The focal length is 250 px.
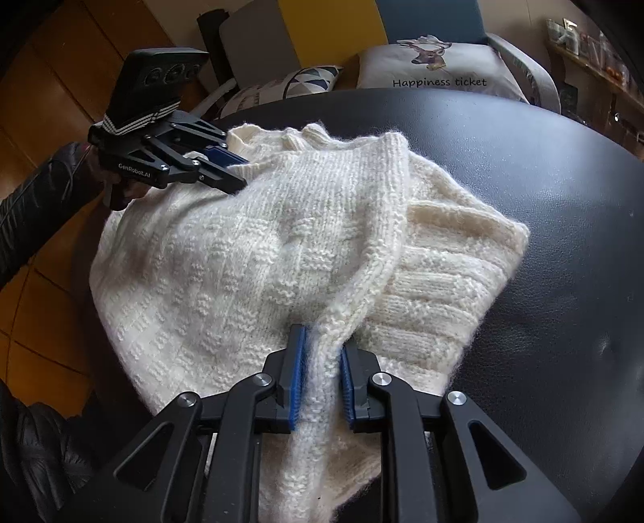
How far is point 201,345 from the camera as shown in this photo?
12.2 centimetres

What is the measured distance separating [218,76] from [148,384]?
1415 mm

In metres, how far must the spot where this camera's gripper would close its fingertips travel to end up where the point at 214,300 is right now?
0.06

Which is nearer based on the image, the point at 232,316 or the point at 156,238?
the point at 232,316

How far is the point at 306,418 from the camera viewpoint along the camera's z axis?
81 millimetres

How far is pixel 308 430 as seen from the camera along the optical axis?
0.258 ft

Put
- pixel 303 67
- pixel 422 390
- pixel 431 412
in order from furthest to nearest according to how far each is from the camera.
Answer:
pixel 303 67 → pixel 422 390 → pixel 431 412

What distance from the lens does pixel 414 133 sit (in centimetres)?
19.3

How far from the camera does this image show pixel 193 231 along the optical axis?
0.524ft

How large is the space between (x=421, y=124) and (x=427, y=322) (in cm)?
20.5

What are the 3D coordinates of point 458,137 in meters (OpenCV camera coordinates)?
(0.126, -0.118, 0.172)

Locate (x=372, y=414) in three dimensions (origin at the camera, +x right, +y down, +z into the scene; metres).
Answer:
(0.016, 0.042, 0.061)

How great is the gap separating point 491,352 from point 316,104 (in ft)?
1.15

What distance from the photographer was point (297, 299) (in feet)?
0.37

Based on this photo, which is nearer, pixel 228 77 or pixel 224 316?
pixel 224 316

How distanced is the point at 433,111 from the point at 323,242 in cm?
21.3

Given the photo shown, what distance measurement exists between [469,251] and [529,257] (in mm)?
57

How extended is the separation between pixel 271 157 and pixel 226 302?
127mm

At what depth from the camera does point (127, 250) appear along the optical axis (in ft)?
0.61

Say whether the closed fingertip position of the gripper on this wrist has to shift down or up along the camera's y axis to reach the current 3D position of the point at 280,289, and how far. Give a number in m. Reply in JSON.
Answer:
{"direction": "up", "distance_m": 0.027}

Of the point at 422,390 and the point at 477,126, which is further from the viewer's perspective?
the point at 477,126

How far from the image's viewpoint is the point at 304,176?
0.501 feet

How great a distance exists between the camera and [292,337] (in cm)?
9.6

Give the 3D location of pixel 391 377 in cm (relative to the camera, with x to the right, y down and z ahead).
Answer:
(2.3, 3.5, 7.1)

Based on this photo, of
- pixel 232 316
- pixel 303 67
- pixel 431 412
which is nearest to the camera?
pixel 431 412

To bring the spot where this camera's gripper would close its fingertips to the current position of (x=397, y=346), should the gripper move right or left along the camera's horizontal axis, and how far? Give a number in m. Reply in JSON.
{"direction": "right", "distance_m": 0.030}

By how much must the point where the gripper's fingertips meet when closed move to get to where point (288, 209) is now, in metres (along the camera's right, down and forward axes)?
(-0.018, -0.071, 0.011)
